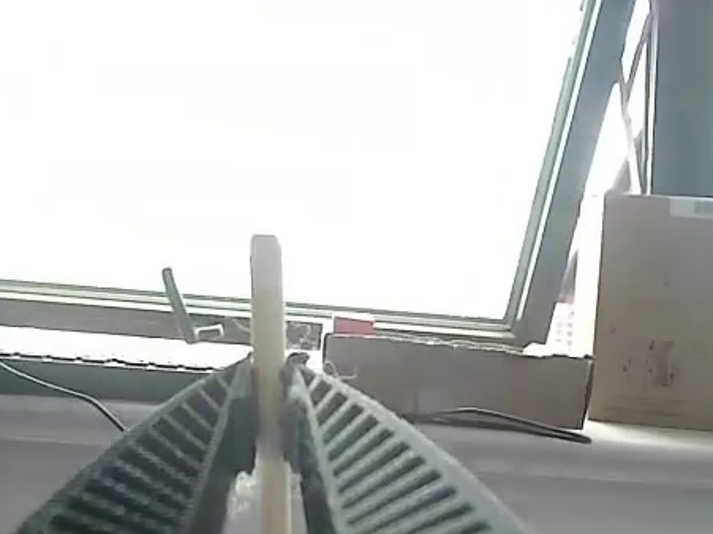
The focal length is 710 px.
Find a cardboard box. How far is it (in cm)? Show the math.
Pixel: (704, 318)
Opposite edges: (697, 431), (702, 199)
Size in pixels = √((702 - 697)² + (431 - 199)²) = 232 px
Real size ≈ 18.2 cm
Distance = focal length · real size / size in pixels = 710 · 18.2 / 232 = 55.7 cm
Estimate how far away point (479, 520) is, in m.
0.088
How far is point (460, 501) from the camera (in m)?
0.092
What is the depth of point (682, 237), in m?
0.568
